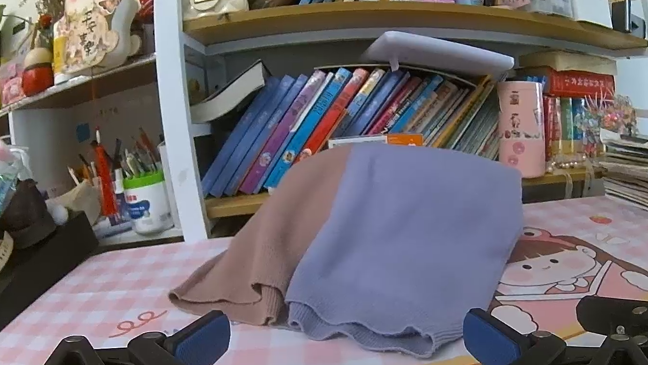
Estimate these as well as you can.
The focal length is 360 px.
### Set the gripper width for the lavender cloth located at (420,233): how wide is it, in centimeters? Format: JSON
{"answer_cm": 15.5}

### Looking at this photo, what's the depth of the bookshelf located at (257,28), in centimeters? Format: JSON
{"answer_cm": 50.4}

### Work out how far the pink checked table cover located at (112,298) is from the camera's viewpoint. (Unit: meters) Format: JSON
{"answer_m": 0.331}

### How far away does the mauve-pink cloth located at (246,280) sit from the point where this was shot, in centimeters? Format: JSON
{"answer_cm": 30.8}

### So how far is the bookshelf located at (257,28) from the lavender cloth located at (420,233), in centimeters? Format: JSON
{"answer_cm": 42.6}

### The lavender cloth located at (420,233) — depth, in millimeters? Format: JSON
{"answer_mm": 321}

